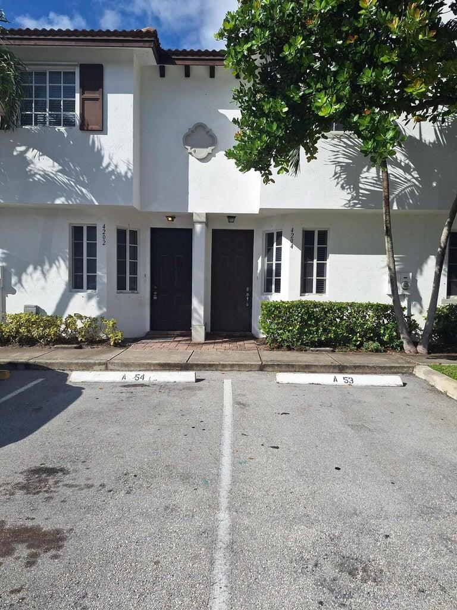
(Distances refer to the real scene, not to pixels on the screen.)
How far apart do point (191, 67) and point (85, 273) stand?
5236 mm

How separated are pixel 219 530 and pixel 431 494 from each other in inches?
68.9

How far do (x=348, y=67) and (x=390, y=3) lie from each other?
1.04m

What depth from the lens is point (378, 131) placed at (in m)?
5.23

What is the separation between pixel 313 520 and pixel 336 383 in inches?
144

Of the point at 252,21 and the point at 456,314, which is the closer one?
the point at 252,21

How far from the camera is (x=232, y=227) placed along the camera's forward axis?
995 centimetres

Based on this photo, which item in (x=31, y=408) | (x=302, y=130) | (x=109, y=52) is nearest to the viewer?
(x=31, y=408)

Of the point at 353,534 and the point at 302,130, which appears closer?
the point at 353,534

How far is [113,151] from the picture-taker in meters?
8.40

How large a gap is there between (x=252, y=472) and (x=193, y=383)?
2.89 meters

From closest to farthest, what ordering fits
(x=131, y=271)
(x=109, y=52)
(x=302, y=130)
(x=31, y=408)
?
(x=31, y=408) → (x=302, y=130) → (x=109, y=52) → (x=131, y=271)

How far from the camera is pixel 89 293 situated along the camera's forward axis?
905 centimetres

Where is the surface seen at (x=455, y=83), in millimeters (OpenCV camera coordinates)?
(3447, -3357, 5934)

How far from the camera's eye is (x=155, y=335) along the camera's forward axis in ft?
32.2

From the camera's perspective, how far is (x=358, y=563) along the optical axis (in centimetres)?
233

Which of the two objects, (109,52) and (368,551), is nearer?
(368,551)

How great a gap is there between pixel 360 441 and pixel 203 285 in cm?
576

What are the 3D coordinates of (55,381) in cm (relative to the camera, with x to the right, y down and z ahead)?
(-278, 123, 629)

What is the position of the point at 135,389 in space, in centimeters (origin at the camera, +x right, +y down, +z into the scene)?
(-140, 127, 591)

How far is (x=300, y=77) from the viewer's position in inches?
232

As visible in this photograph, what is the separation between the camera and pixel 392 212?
858cm

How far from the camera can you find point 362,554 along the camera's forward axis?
2418 mm
